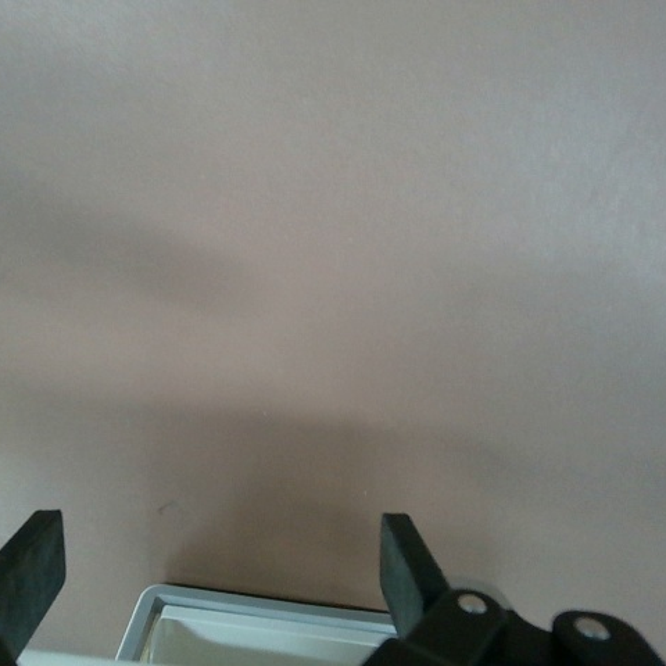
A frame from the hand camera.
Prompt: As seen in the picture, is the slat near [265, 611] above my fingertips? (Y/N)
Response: N

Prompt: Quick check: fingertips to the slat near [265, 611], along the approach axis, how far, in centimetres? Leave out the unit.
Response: 25.9

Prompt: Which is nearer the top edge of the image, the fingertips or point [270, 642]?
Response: the fingertips

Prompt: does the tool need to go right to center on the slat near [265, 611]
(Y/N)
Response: Y

